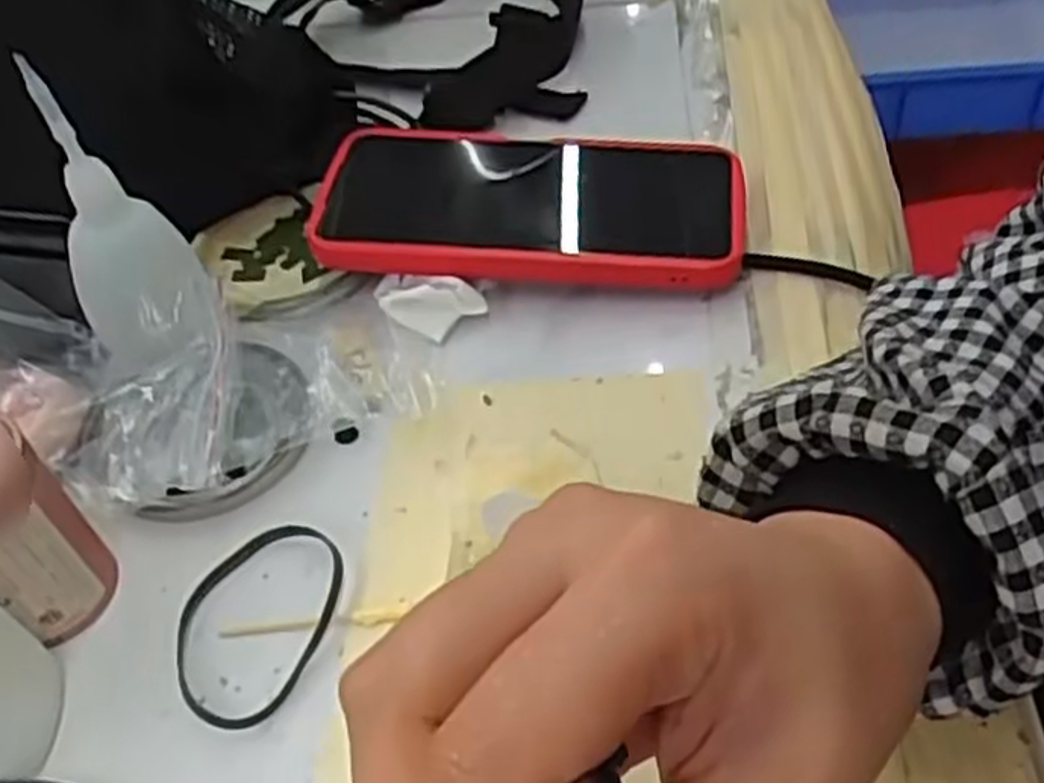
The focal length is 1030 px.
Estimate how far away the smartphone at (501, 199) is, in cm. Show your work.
Opposite edges: (313, 201), (746, 225)
Physical span across the view ≈ 17.6 cm
Apparent span = √((746 - 313)² + (225 - 201)²) = 434 px
Distance from the camera = focal length × physical span / apparent span = 1030 × 17.6 / 434 = 41.8 cm
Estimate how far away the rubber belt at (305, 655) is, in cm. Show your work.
Opposite edges: (311, 527), (198, 719)
Physical span across the view ≈ 6.9 cm
Apparent span = √((311 - 198)² + (719 - 527)²) = 223 px
Distance from the camera = focal length × physical span / apparent span = 1030 × 6.9 / 223 = 31.9 cm
